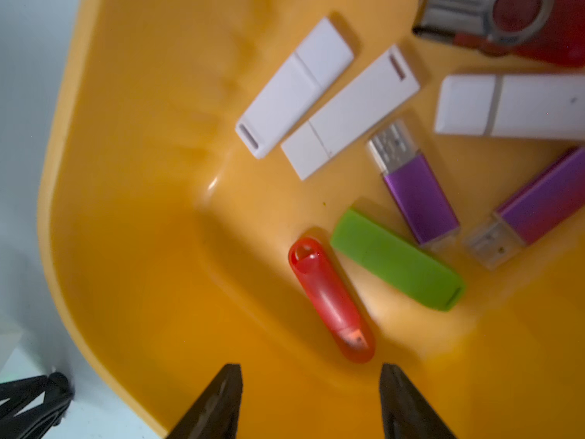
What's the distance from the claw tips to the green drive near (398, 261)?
Straight-line range from the fingertips to the green drive near (398, 261): 59 mm.

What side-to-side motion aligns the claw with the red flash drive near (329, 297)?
The side offset from the fingertips to the red flash drive near (329, 297) works out to 12 mm right.

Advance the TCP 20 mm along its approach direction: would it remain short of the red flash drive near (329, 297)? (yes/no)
yes

